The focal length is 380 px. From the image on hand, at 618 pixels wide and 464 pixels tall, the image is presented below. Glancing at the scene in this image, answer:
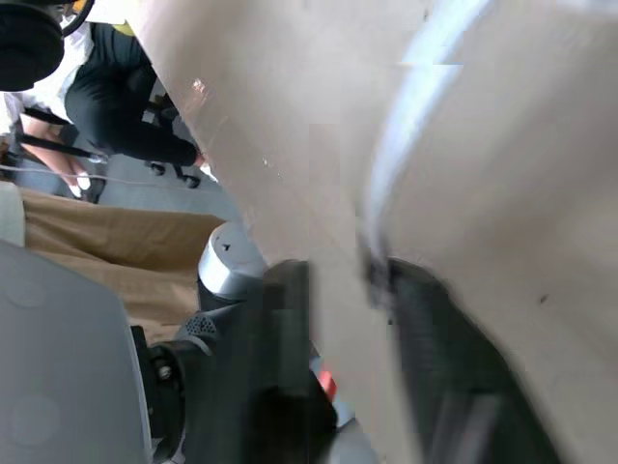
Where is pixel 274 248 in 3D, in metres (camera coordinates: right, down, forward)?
(-0.015, 0.007, 0.155)

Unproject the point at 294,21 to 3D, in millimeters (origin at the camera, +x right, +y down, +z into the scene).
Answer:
(-7, -95, 171)

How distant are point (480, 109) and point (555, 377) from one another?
7.3 cm

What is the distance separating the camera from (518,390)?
6.3 centimetres

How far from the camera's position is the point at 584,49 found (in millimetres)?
96

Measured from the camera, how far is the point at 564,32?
0.100m

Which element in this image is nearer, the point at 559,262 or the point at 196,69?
the point at 559,262

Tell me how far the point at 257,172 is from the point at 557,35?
117 mm

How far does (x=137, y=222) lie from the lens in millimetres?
773

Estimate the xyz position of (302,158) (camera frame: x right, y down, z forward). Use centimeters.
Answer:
(-0.3, -3.0, 15.4)

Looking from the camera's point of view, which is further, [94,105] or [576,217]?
[94,105]

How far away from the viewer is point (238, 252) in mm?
367

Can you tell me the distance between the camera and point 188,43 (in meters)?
0.237

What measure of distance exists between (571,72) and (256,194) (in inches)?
4.68

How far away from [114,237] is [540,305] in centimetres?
77.2

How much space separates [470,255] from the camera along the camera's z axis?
10.3cm

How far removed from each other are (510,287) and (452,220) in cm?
2.3

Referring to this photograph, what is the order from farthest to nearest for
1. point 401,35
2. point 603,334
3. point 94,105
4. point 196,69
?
point 94,105 > point 196,69 > point 401,35 > point 603,334

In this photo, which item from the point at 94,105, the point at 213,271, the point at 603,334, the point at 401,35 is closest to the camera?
the point at 603,334

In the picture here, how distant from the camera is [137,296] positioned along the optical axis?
652mm

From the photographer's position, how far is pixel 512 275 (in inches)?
3.81

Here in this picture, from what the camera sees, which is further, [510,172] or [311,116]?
[311,116]

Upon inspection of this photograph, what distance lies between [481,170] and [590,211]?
0.092 feet
